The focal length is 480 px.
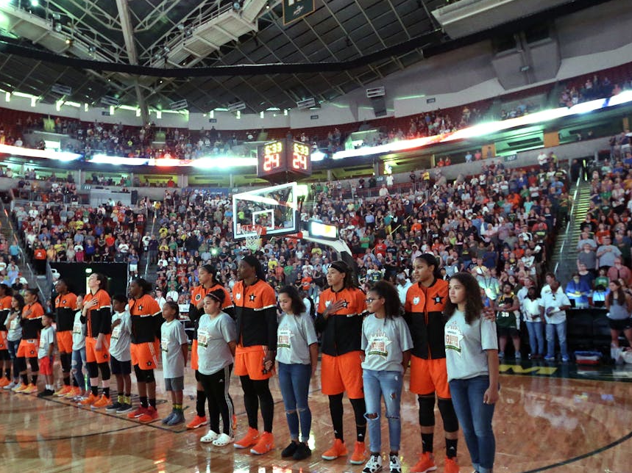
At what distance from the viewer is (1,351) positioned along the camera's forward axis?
878 centimetres

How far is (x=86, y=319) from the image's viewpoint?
7132mm

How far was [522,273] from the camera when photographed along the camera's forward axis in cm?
1150

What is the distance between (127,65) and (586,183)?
70.3 feet

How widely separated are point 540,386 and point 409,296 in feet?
15.7

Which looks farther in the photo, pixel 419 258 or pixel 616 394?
pixel 616 394

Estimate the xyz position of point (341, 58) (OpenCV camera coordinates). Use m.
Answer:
(1.28, -9.82, 27.09)

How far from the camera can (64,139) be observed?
28.3 m

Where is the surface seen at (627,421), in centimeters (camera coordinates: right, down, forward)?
(349, 210, 570)

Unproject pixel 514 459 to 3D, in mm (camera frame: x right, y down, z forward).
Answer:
(1801, 2051, 4530)

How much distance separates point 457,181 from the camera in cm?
2153

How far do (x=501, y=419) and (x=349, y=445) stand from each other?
2.01 metres

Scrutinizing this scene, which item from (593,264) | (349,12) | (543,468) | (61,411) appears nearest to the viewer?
(543,468)

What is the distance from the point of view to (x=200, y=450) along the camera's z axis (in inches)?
192

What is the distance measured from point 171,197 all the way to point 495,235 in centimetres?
1837

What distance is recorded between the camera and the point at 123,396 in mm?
6707

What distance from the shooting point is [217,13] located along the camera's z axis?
2193cm

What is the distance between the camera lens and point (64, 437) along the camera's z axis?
5.30 metres

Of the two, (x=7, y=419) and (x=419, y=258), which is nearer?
(x=419, y=258)

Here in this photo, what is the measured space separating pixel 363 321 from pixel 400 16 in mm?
22564

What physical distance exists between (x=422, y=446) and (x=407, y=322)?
1.15m

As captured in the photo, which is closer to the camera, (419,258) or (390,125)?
(419,258)

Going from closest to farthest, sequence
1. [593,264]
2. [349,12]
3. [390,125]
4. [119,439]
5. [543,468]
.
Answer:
[543,468], [119,439], [593,264], [349,12], [390,125]
